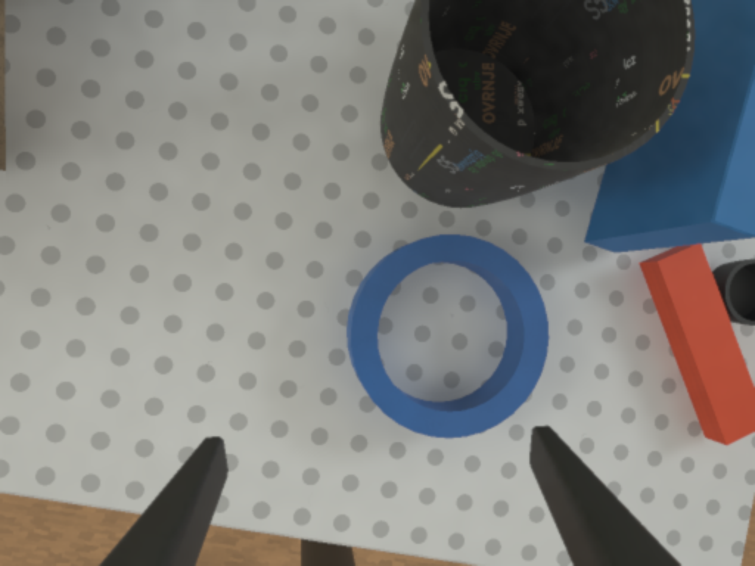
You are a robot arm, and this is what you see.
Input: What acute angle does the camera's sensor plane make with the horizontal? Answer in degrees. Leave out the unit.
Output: 8
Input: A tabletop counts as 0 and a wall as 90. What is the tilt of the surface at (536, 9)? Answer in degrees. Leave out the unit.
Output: 88
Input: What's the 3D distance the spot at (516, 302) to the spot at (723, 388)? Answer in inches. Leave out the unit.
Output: 5
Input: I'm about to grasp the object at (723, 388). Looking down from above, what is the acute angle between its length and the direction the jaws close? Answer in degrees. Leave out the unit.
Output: 70
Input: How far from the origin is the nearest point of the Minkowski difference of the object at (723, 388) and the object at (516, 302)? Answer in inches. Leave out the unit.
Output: 3
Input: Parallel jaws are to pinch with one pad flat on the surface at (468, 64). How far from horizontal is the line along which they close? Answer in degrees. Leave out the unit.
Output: 90
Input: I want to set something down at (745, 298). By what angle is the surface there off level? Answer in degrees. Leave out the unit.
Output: 0
